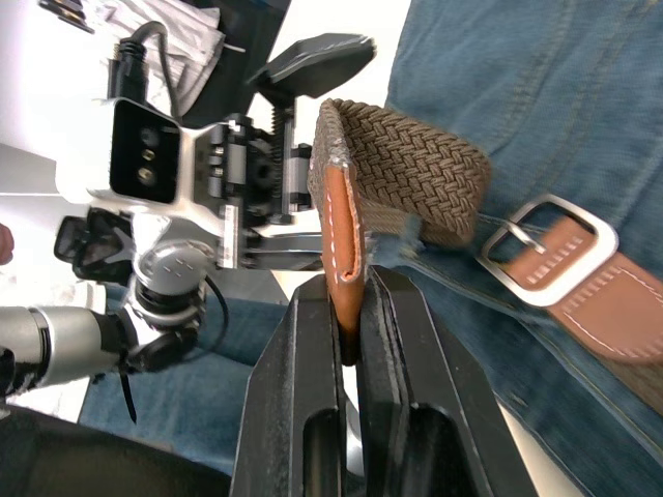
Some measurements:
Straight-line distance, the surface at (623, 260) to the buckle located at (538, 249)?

3.1 cm

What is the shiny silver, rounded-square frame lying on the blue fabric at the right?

It is a metal belt buckle.

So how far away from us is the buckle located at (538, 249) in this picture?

15.9 cm

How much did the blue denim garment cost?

The photo doesn't show a price, so I can't tell what it cost.

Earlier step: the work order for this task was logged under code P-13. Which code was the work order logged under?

P-13

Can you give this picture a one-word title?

Threading

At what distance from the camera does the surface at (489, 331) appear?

18.9 cm

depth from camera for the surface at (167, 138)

19.2 cm

